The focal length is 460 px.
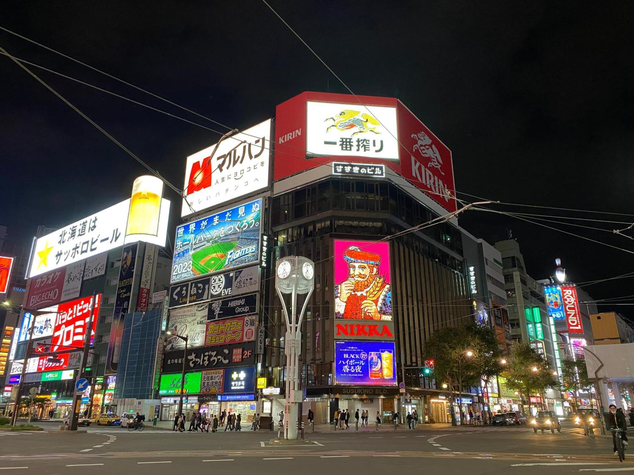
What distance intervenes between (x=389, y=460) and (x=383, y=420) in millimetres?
35400

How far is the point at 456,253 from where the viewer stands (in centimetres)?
6931

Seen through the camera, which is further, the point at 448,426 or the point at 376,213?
the point at 376,213

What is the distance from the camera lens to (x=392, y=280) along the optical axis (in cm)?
5231

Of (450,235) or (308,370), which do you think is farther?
(450,235)

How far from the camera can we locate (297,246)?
54719 mm

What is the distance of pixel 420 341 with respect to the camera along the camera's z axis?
53.3 m

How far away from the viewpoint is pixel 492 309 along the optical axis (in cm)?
7638

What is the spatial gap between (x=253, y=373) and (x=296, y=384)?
1210 inches

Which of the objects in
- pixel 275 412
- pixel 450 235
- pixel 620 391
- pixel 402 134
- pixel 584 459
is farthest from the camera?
pixel 450 235

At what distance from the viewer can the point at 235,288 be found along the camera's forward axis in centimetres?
5519

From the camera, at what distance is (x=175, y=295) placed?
61062 mm

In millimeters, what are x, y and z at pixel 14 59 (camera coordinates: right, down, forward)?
(-6127, -3615, 9398)

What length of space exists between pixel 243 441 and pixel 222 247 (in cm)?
3827

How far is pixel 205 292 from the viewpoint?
58.1 m

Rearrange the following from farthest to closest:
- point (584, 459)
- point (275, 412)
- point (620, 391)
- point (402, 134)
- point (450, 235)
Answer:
point (450, 235) → point (402, 134) → point (275, 412) → point (620, 391) → point (584, 459)

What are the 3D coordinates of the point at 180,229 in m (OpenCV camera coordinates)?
(-18.92, -1.17, 64.44)

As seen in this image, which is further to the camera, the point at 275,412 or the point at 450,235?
the point at 450,235

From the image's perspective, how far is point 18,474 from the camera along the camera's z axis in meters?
9.30

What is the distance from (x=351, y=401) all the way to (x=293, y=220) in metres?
21.9

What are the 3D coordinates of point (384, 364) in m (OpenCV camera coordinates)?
(6.90, 13.06, 47.47)

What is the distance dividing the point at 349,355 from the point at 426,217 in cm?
2421

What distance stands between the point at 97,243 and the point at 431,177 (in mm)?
48096
